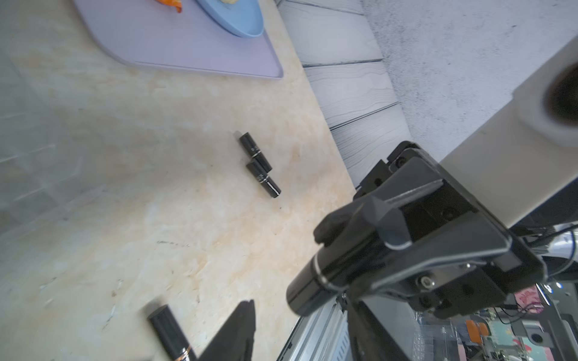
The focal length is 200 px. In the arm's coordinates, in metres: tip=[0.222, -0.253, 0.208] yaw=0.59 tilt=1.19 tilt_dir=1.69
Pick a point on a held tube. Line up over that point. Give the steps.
Held tube: pixel (308, 285)
Spot straight below the gripper: (158, 309)
Error right in the image ≈ 0.001 m
Error up in the image ≈ 0.008 m
Image right, in the arm's axes = (cos(yaw), sin(yaw)) = (cos(0.59), sin(0.59)) = (0.831, 0.556)
Image up, in the arm's axes = (-sin(yaw), cos(yaw)) = (-0.556, 0.831)
Move = error right × image right + error up × image up = 0.001 × (0.831, 0.556) + 0.008 × (-0.556, 0.831) = (-0.004, 0.007) m
New position = tip + move = (0.222, -0.253) + (-0.004, 0.007) = (0.218, -0.246) m
Length of the move = √((-0.004)² + 0.007²) = 0.008 m
Lined up before the move (within 0.02 m)? 0.008 < 0.02, so yes
